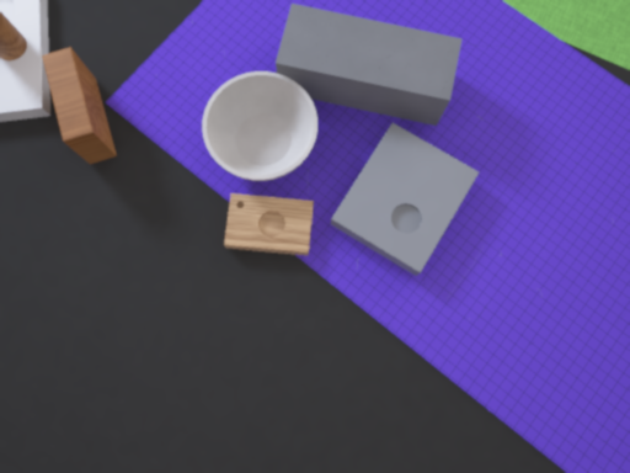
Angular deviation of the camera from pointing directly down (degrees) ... 12°
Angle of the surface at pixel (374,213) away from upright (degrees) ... 90°
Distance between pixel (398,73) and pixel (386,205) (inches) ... 4 inches
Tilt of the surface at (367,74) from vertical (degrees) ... 89°
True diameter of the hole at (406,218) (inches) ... 1 inch
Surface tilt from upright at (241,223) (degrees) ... 90°
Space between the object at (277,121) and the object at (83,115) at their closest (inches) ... 3 inches
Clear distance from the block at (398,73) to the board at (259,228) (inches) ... 3 inches
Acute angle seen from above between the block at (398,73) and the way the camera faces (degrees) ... 78°
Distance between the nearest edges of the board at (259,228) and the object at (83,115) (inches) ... 4 inches
